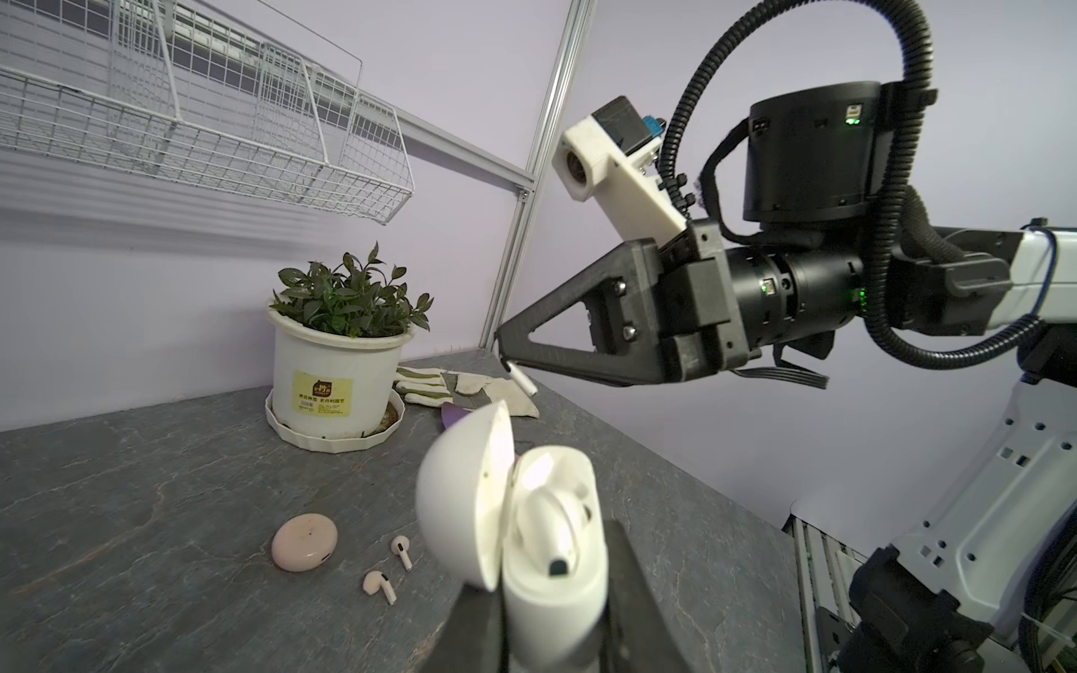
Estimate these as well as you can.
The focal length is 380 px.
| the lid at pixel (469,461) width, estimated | 1.8 cm. |
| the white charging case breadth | 3.2 cm. |
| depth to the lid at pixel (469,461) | 7.6 cm. |
